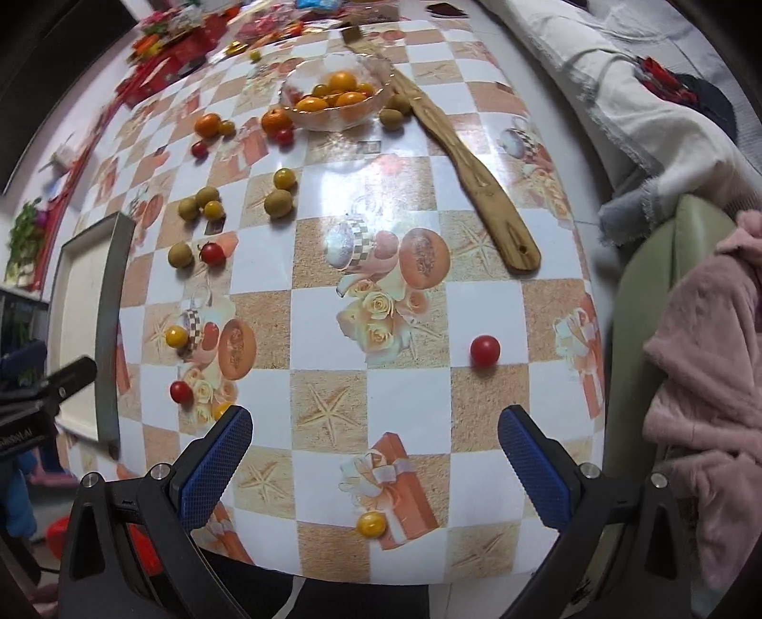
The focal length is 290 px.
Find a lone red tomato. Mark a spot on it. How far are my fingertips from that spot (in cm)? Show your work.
Where the fingertips would meet: at (376, 405), depth ≈ 12.9 cm
Lone red tomato: at (485, 351), depth ≈ 19.7 cm
Ahead = object depth - fingertip depth = 19.7 - 12.9 = 6.8 cm
Right of the fingertips ≈ 7.8 cm
Down from the fingertips ≈ -1.8 cm
Total distance = √(ahead² + right² + down²) = √(6.8² + 7.8² + (-1.8)²) = 10.5 cm
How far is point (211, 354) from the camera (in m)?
0.24
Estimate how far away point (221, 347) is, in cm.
23.8
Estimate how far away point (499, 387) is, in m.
0.21
